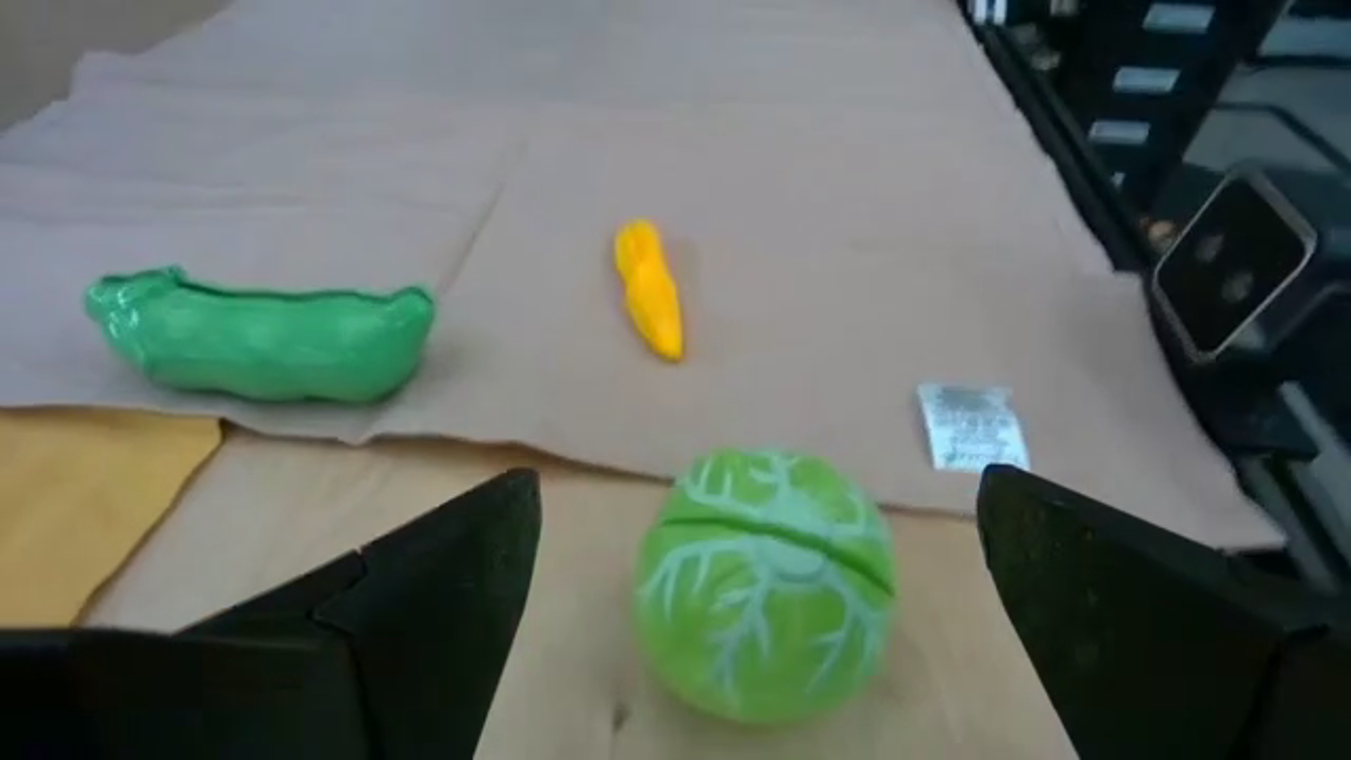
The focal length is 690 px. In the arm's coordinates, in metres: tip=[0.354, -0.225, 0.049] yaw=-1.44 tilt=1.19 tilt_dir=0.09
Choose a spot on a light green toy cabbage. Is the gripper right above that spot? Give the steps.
Light green toy cabbage: pixel (767, 566)
Going straight down, the gripper lands at: (737, 541)
Gap right in the picture ≈ 0.005 m
Gap up in the picture ≈ -0.004 m
Picture right, in the arm's axes = (cos(yaw), sin(yaw)) = (cos(-1.44), sin(-1.44)) = (0.130, -0.991)
Picture up, in the arm's axes = (-sin(yaw), cos(yaw)) = (0.991, 0.130)
Move = gap right × picture right + gap up × picture up = 0.005 × (0.130, -0.991) + (-0.004) × (0.991, 0.130) = (-0.003, -0.005) m
Target = tip + move = (0.354, -0.225) + (-0.003, -0.005) = (0.351, -0.230) m
Length of the move = √((-0.003)² + (-0.005)²) = 0.006 m
Lined up (within 0.02 m)? 0.006 < 0.02, so yes
